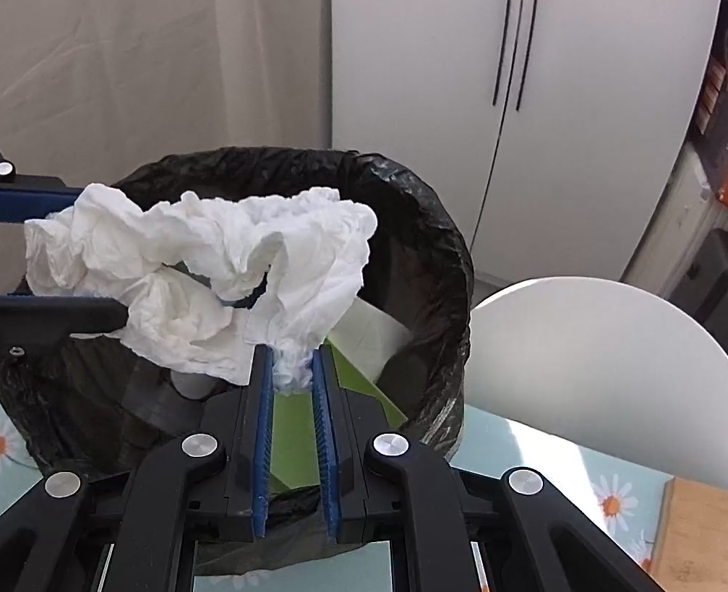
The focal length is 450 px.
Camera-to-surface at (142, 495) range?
Roughly 0.061 m

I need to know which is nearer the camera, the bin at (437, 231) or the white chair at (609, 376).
The bin

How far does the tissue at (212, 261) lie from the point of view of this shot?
Roughly 0.129 m

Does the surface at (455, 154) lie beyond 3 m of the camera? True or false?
False

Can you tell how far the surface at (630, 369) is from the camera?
Roughly 0.375 m

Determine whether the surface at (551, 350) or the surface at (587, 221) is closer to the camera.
The surface at (551, 350)

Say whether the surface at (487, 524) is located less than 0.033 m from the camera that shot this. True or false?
False

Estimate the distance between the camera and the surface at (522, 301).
Roughly 0.401 m

